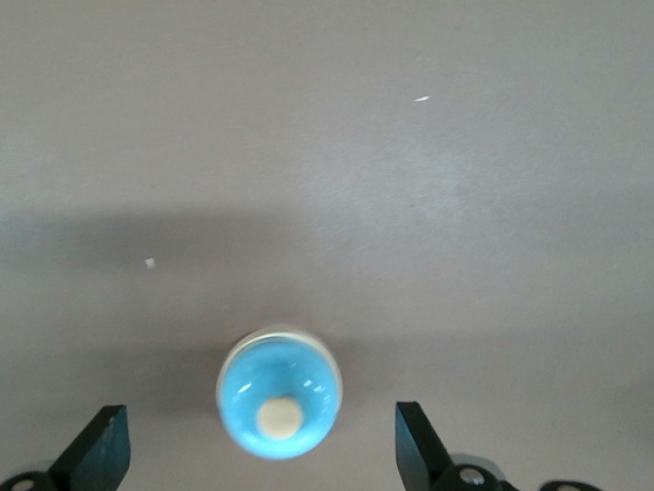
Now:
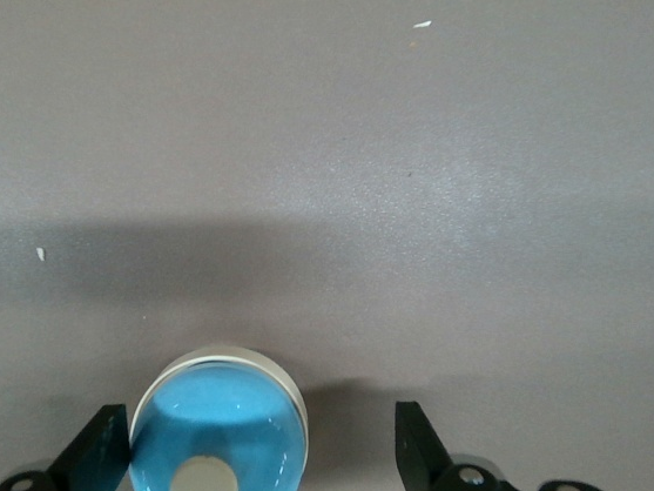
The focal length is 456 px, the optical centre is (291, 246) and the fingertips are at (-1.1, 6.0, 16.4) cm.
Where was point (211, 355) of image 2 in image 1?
[269, 333]
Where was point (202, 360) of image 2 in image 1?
[263, 336]
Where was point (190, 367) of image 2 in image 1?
[255, 342]
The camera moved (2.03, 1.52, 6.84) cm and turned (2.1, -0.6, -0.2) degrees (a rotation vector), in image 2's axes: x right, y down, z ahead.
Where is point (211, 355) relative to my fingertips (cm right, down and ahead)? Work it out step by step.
Same point in image 1: (269, 333)
Lens distortion: small
Corrected for the turn = (269, 333) rotated by (-2.1, 0.6, 0.2) degrees = (273, 350)
Shift in x = 273 - 211 = 62 px
Pixels from centre = 273 - 291 = -18 px
Depth = (focal length × move right - pixels from centre × move ahead) / shift = (456 × 2.03 - (-18) × 6.84) / 62 = (925.68 - (-123.12)) / 62 = 1048.8 / 62 = 16.9 cm
Right of the camera = (x - centre x) × depth / focal length = (211 - 291) × 16.9 / 456 = -3.0 cm
Down from the camera = (y - centre y) × depth / focal length = (355 - 246) × 16.9 / 456 = 4.0 cm
From the fingertips = (right, down, depth) - fingertips = (-3.0, 4.0, 16.9) - (-1.1, 6.0, 16.4) = (-1.9, -2.0, 0.5) cm
Would the fingertips close on that exact spot? no
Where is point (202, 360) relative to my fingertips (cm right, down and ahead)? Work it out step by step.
Same point in image 1: (263, 336)
Lens distortion: small
Corrected for the turn = (263, 336) rotated by (-2.1, 0.6, 0.2) degrees = (267, 353)
Shift in x = 267 - 202 = 65 px
Pixels from centre = 267 - 291 = -24 px
Depth = (focal length × move right - pixels from centre × move ahead) / shift = (456 × 2.03 - (-24) × 6.84) / 65 = (925.68 - (-164.16)) / 65 = 1089.84 / 65 = 16.8 cm
Right of the camera = (x - centre x) × depth / focal length = (202 - 291) × 16.8 / 456 = -3.3 cm
Down from the camera = (y - centre y) × depth / focal length = (360 - 246) × 16.8 / 456 = 4.2 cm
From the fingertips = (right, down, depth) - fingertips = (-3.3, 4.2, 16.8) - (-1.1, 6.0, 16.4) = (-2.2, -1.8, 0.4) cm
Would the fingertips close on that exact spot? maybe
